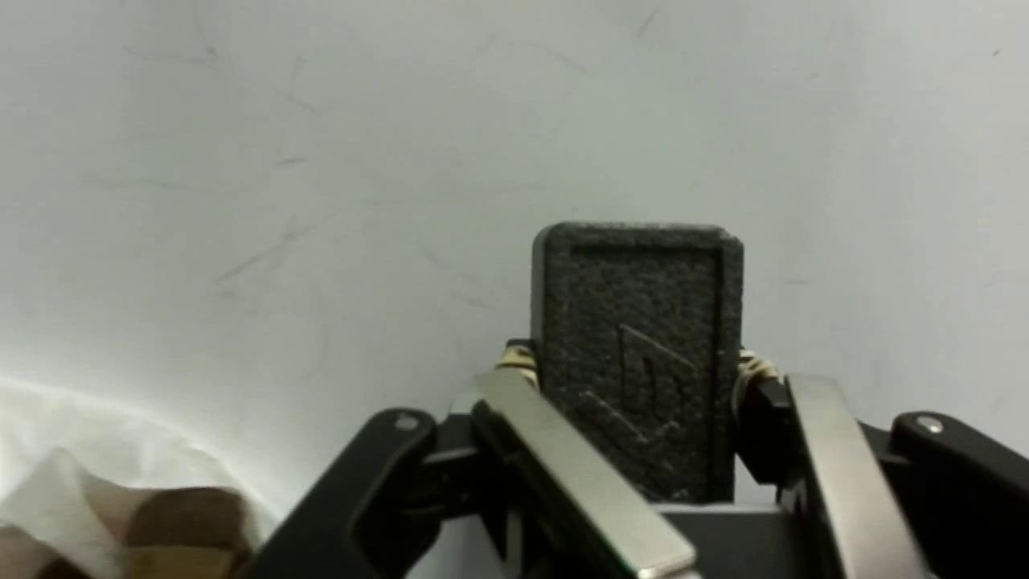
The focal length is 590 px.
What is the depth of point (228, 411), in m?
0.210
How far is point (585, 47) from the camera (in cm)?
20.0
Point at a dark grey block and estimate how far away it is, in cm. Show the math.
Location: (637, 284)
Edge pixels: (539, 358), (735, 365)
Size in the image = sqrt((735 - 539)**2 + (365 - 358)**2) = 196 px
Physical size ~ 4.7 cm
Depth = focal length * physical size / size in the image = 590 * 4.7 / 196 = 14.1 cm
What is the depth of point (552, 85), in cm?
20.1
